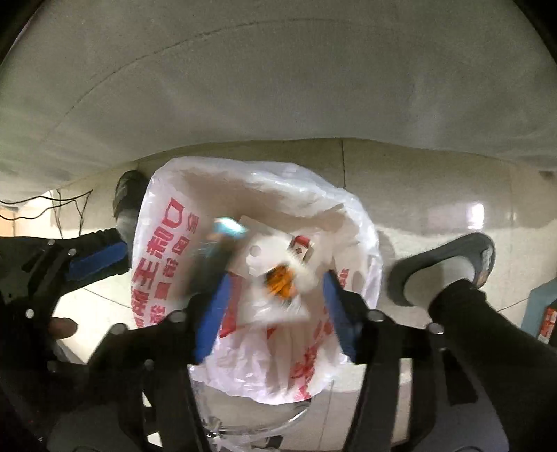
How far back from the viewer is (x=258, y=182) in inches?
6.54

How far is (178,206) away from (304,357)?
22.6 centimetres

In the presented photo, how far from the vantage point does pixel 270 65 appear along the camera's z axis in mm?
89

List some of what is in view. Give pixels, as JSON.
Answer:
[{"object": "grey slipper", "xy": [470, 245]}]

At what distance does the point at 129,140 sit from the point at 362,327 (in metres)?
0.24

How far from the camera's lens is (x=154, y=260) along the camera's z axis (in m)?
0.21

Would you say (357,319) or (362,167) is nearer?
(357,319)

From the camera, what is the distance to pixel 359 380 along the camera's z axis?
1.188 feet

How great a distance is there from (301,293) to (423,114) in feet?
0.98

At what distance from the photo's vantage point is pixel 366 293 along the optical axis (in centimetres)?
16.0

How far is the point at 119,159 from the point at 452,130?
0.36 metres

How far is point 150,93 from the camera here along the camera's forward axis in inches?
3.80

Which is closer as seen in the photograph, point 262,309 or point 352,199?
point 352,199

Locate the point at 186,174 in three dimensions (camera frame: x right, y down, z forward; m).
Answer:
(-0.091, -0.048, 0.194)

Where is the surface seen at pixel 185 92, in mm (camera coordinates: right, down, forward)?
(-58, -81, 105)

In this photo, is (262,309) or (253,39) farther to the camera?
(262,309)

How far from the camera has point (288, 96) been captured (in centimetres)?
11.9

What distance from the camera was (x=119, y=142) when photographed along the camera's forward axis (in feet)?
0.52
